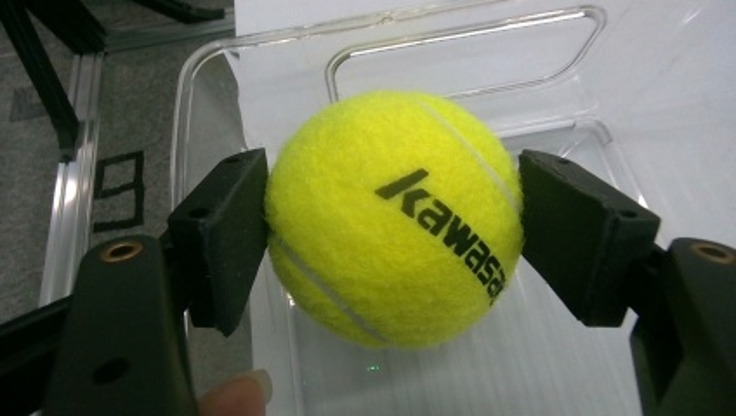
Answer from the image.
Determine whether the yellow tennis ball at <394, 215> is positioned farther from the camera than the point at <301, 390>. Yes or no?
No

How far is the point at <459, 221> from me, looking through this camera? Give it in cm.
Around 6.8 cm

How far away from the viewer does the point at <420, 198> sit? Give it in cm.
Around 6.7 cm

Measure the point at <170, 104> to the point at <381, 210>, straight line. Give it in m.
Around 1.126 m

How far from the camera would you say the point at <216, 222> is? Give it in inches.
Around 2.7 in

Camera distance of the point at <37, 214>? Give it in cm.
Around 88.7 cm

